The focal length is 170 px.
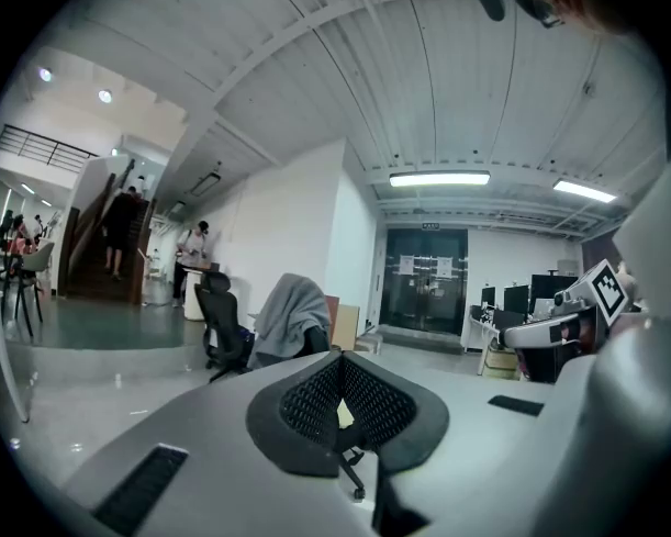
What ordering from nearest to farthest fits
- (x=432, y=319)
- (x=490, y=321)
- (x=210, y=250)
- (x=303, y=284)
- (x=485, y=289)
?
(x=303, y=284) → (x=490, y=321) → (x=485, y=289) → (x=210, y=250) → (x=432, y=319)

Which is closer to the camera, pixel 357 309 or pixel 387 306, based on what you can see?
pixel 357 309

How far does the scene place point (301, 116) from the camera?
1483mm

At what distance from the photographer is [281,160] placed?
211.7cm

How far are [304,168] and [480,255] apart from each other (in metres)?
3.82

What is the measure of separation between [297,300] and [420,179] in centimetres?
198.6

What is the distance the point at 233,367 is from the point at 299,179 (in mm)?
2310

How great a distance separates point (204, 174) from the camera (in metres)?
2.54

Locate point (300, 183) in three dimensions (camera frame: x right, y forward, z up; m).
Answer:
(-0.445, 1.938, 1.064)

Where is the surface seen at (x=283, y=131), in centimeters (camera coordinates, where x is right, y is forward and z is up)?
(-65.9, 169.9, 173.2)

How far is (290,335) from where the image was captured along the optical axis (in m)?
0.47

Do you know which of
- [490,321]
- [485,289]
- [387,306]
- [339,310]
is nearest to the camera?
[339,310]

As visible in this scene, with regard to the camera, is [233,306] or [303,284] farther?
[233,306]

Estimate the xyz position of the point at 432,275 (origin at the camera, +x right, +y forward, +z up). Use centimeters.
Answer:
(219.5, 344.9, -15.1)

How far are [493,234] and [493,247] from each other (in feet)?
1.01

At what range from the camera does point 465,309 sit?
294.0 cm

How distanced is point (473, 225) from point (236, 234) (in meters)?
4.79

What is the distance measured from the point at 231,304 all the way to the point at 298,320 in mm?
974

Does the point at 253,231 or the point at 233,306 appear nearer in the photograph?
the point at 233,306

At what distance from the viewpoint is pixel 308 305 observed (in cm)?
51.8

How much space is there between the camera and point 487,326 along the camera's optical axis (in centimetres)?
180.6

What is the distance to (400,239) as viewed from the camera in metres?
3.90

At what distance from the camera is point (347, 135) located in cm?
171.3
